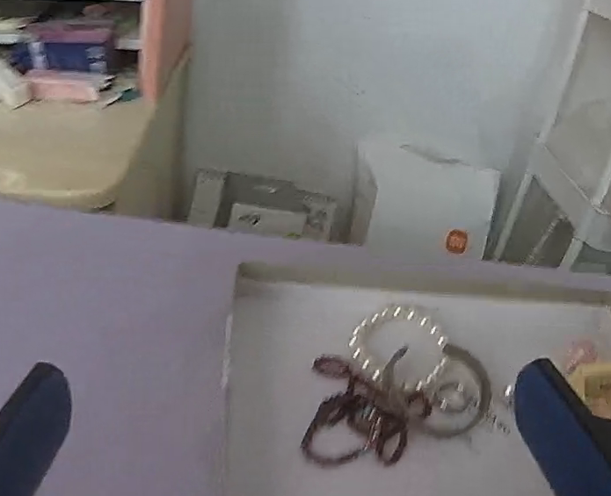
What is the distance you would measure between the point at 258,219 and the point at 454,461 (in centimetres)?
40.6

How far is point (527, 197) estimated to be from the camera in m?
0.880

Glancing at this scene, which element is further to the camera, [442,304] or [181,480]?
[442,304]

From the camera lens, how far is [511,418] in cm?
30.4

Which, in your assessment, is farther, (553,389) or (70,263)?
(70,263)

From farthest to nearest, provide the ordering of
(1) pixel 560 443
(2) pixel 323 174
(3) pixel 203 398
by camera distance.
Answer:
(2) pixel 323 174, (3) pixel 203 398, (1) pixel 560 443

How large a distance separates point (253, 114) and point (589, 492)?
83.7 centimetres

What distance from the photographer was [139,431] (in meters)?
0.257

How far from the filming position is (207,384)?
29.0 centimetres

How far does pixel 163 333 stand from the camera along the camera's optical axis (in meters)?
0.313

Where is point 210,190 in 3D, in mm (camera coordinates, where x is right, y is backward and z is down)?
(-159, -893, -95)

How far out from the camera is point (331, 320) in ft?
1.117

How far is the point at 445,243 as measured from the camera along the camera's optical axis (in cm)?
89.2

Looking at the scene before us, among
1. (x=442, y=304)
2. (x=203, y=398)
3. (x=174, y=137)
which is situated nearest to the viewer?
(x=203, y=398)

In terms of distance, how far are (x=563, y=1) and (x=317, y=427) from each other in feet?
2.606

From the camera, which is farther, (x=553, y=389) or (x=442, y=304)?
(x=442, y=304)

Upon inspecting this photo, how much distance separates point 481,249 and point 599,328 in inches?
21.30

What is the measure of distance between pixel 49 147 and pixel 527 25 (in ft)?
2.382

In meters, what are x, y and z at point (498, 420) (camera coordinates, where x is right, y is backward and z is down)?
(0.117, -0.302, 0.105)

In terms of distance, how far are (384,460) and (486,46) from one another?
728 mm

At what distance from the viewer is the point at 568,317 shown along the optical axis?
0.378 metres

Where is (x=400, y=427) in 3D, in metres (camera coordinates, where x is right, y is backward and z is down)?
(0.053, -0.285, 0.099)

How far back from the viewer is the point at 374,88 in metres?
0.839
